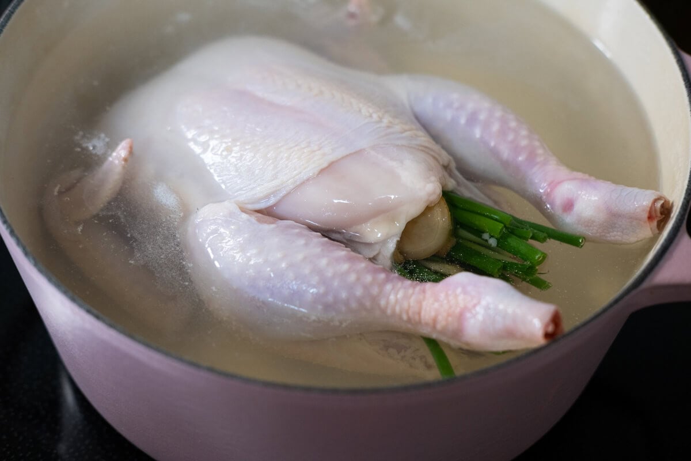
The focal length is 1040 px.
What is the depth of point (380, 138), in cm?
41.4
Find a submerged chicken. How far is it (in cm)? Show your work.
Position in the image: (329, 192)
Endpoints: (59, 177), (649, 235)
Apparent size = √((649 − 59)² + (235 − 177)²) = 593 px
True size ≈ 23.5 cm
Distance from the camera = focal length × true size / apparent size = 1040 × 23.5 / 593 = 41.2 cm
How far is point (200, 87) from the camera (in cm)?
44.1
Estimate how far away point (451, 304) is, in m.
0.37
